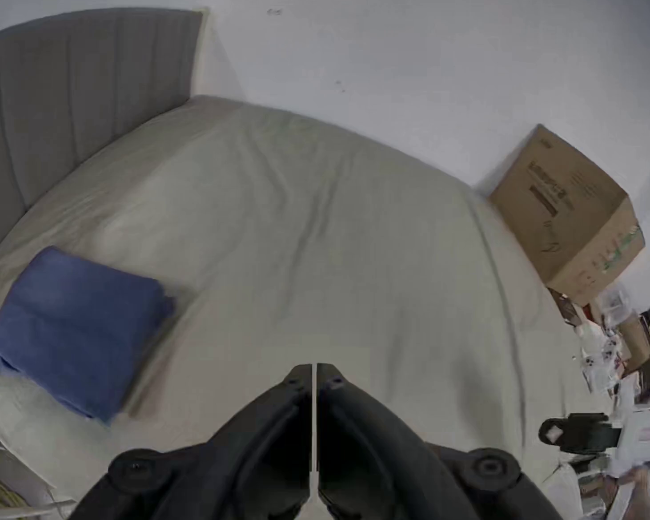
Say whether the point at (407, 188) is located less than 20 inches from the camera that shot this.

No.

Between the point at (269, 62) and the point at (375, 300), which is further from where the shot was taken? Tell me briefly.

The point at (269, 62) is deeper.

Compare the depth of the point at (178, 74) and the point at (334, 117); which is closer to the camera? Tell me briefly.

The point at (178, 74) is closest.

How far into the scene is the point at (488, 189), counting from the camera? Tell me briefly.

44.7 inches from the camera.

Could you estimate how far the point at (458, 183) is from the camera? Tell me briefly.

It's about 40.9 inches away.

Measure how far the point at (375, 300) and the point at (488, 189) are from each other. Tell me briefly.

The distance is about 46.2 inches.

